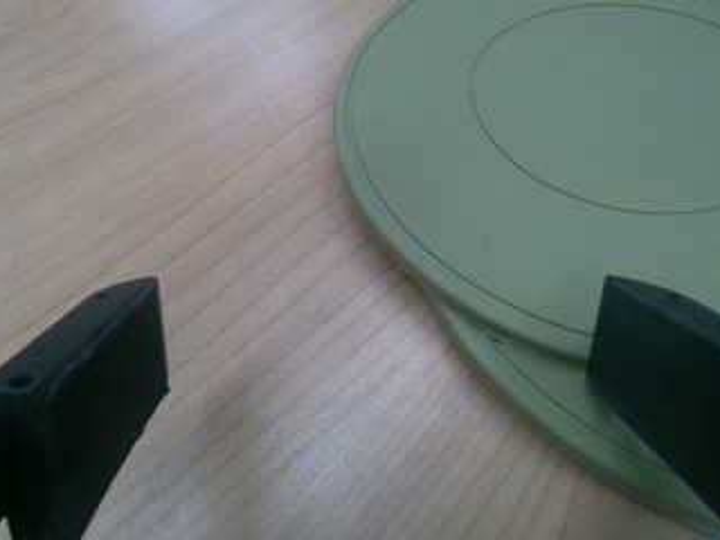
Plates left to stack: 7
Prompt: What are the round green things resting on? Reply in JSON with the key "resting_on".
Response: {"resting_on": "a wooden surface"}

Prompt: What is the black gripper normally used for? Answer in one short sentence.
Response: It is used for grasping and holding objects.

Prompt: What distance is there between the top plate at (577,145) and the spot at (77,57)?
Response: 18.6 centimetres

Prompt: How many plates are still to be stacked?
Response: 7 plates

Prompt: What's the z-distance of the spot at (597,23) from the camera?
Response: 15.0 centimetres

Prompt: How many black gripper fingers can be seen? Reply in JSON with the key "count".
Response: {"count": 2}

